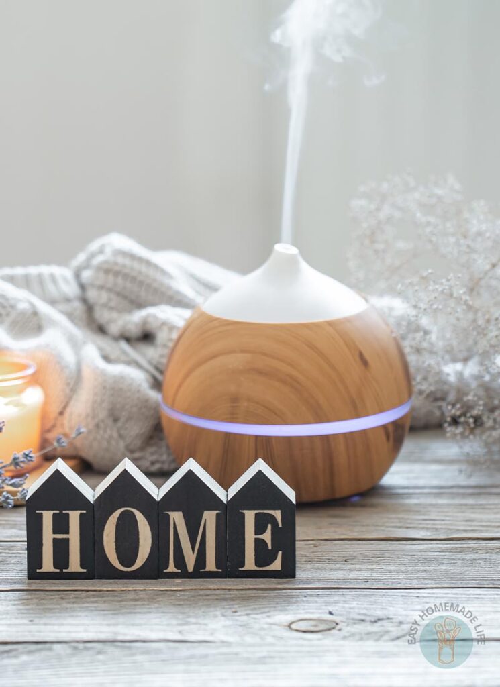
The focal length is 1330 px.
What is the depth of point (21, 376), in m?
0.91
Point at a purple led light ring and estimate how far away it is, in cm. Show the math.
Position in the image: (290, 428)
Opposite edges: (168, 416), (407, 411)
Size in pixels = √((407 − 168)² + (416 − 411)²) = 239 px
Physical size ≈ 15.7 cm
Distance = focal length × physical size / size in pixels = 1330 × 15.7 / 239 = 87.4 cm
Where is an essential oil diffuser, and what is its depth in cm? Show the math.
Position in the image: (289, 382)
Opposite edges: (174, 345), (409, 423)
Size in pixels = √((409 − 174)² + (423 − 345)²) = 248 px
Physical size ≈ 16.4 cm
Distance = focal length × physical size / size in pixels = 1330 × 16.4 / 248 = 88.0 cm
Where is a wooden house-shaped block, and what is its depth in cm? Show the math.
Position in the image: (59, 525)
Opposite edges: (58, 458), (60, 577)
Size in pixels = √((60 − 58)² + (577 − 458)²) = 119 px
Physical size ≈ 7.1 cm
Distance = focal length × physical size / size in pixels = 1330 × 7.1 / 119 = 79.4 cm
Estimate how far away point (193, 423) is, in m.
0.89
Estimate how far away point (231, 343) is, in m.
0.88
